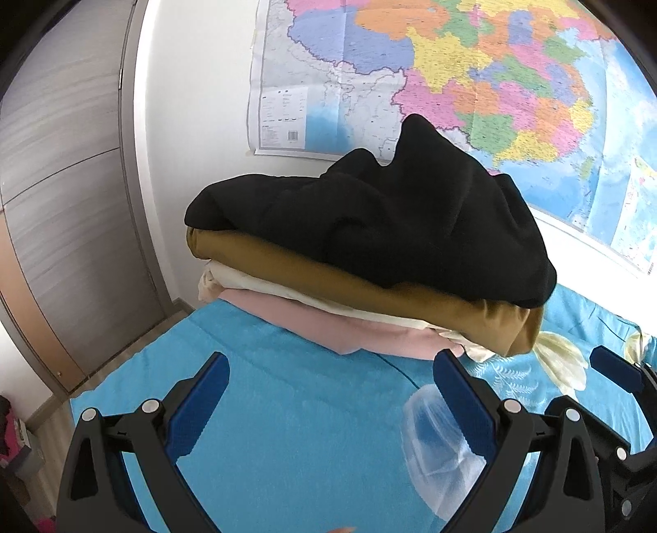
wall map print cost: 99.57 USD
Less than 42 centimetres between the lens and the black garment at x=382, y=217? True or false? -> True
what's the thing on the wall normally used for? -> Looking up places
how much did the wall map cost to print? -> 99.57 USD
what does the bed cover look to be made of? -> Woven fabric
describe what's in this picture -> A pile of folded fabric items sits on a bed with a blue floral cover, with a colourful map on the wall behind and two black and blue gripper jaws in front.
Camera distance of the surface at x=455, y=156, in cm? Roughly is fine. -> Around 19 centimetres
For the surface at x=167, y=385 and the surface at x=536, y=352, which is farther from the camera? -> The surface at x=536, y=352
